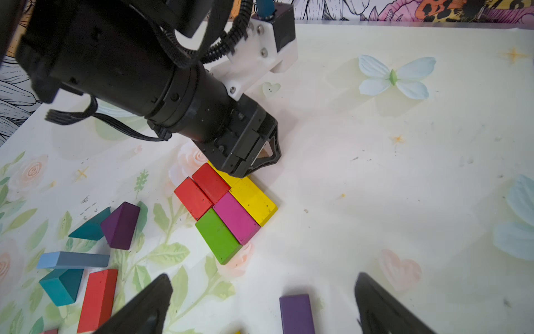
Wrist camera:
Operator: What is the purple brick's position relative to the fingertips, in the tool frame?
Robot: About 3.2 centimeters right, 10.4 centimeters down and 4.4 centimeters forward.
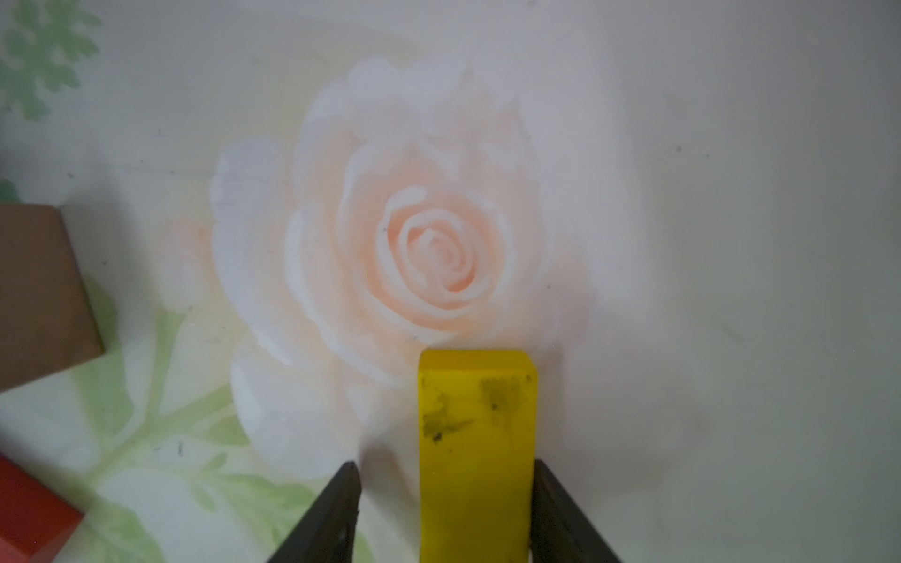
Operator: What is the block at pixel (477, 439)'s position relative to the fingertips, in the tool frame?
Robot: About 0.9 centimeters right, 2.0 centimeters up and 0.5 centimeters back.
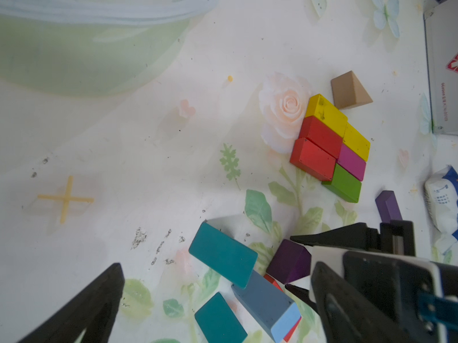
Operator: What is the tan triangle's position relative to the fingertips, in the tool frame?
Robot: About 17.5 centimeters right, 5.6 centimeters up and 21.2 centimeters forward.
